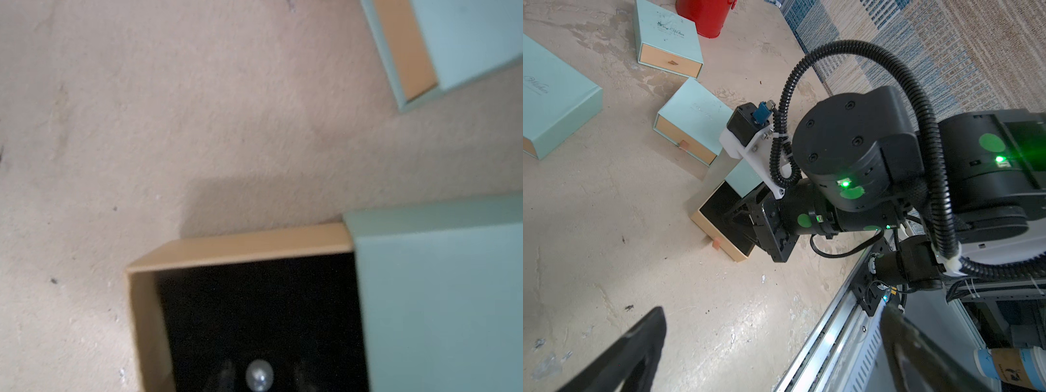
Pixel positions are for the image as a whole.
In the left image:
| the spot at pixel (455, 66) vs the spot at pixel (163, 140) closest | The spot at pixel (455, 66). |
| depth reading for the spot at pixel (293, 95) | 4.2 inches. |
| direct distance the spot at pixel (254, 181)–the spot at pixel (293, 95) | 1.1 inches. |
